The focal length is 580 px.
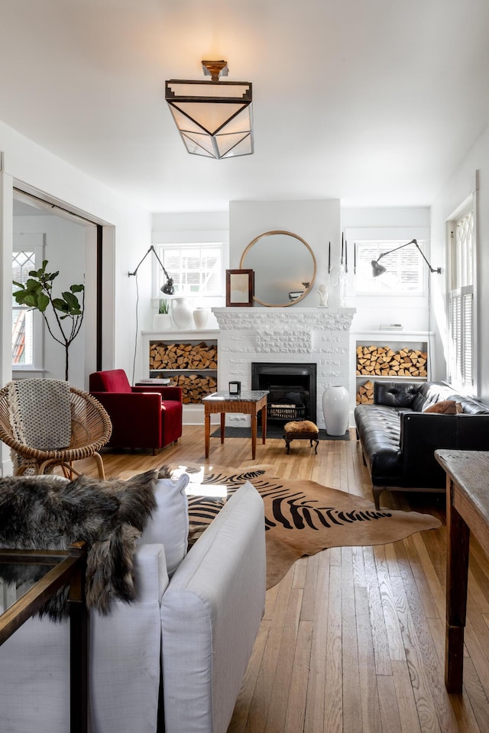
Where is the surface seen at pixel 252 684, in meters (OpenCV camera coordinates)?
(0.03, 1.05, 1.93)

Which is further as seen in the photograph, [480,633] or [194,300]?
[194,300]

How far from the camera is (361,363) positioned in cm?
777

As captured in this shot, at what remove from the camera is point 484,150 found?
4773 millimetres

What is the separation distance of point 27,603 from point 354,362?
6.94 meters

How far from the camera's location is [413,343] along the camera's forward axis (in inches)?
306

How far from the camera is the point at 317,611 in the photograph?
246cm

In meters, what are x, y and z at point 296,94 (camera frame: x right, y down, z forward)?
(0.36, -1.92, 4.13)

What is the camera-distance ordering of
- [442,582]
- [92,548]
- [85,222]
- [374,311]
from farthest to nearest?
[374,311] → [85,222] → [442,582] → [92,548]

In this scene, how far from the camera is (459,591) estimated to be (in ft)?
6.07

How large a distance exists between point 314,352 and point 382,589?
489 cm

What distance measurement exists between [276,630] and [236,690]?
2.49 feet

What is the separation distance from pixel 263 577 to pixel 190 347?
6.16 metres

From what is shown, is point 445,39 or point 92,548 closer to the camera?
point 92,548

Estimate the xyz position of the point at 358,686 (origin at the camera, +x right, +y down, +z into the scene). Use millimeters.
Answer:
(371, 1042, 1901)

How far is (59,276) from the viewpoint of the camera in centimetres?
824

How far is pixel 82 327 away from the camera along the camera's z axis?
26.7 feet

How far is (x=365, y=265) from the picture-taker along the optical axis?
26.0ft

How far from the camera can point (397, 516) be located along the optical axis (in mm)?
3693

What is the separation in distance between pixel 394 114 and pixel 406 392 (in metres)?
2.92

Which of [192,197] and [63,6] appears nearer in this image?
[63,6]

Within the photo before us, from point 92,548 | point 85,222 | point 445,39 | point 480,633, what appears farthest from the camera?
point 85,222

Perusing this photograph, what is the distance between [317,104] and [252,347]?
359cm
